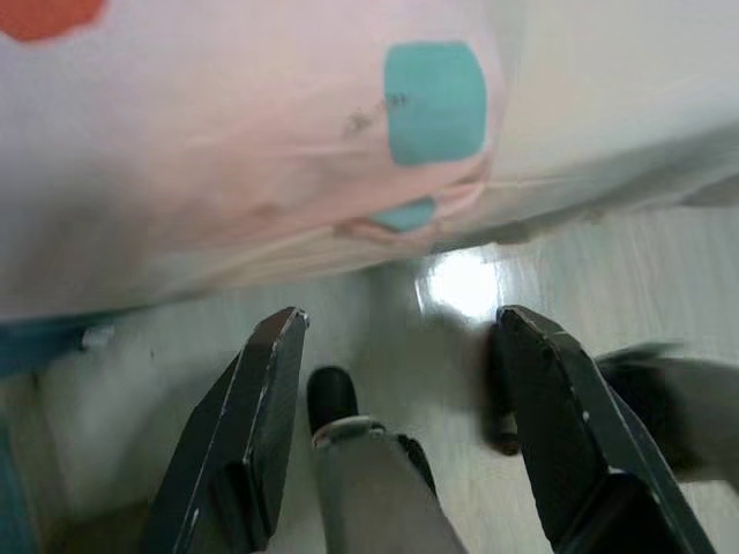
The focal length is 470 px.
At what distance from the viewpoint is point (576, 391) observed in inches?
3.02

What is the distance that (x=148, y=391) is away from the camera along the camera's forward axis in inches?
24.09

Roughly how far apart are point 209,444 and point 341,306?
0.586 metres

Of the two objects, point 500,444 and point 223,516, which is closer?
point 223,516

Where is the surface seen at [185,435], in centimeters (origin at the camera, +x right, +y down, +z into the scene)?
(-2.8, 2.4, 7.0)

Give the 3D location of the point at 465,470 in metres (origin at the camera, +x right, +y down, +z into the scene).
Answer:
(0.130, 0.273, 0.654)

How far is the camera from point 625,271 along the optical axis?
714mm

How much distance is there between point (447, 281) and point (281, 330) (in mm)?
595

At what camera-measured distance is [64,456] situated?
596 mm

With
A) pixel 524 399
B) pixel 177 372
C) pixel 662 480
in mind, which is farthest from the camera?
pixel 177 372

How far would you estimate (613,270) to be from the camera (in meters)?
0.711

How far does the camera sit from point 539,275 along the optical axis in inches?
27.42

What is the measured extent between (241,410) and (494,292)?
0.632 metres

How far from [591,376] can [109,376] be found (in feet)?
2.171

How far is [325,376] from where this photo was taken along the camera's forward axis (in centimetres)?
62.3

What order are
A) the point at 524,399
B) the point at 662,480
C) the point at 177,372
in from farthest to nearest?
1. the point at 177,372
2. the point at 524,399
3. the point at 662,480

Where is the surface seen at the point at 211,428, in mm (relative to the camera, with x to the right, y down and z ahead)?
(-25, 24, 72)

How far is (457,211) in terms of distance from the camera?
0.767 ft

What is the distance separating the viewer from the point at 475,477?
65.5 cm

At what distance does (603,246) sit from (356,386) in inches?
16.88

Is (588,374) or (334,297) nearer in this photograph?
(588,374)

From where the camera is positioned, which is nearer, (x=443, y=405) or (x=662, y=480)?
(x=662, y=480)

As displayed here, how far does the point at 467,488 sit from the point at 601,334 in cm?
29.8
